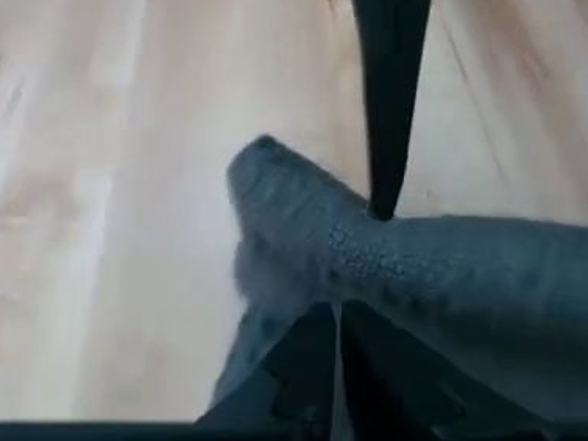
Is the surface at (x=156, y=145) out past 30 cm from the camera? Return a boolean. false
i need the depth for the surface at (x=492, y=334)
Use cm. 10.5 cm
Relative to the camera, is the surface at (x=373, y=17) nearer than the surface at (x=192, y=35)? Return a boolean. true
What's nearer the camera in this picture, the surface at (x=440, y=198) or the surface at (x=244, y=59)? the surface at (x=440, y=198)
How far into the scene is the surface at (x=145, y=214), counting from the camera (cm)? 18.0 cm
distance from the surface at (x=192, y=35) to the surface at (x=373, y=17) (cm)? 15.5 cm
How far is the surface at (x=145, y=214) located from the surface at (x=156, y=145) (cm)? 3.4 cm
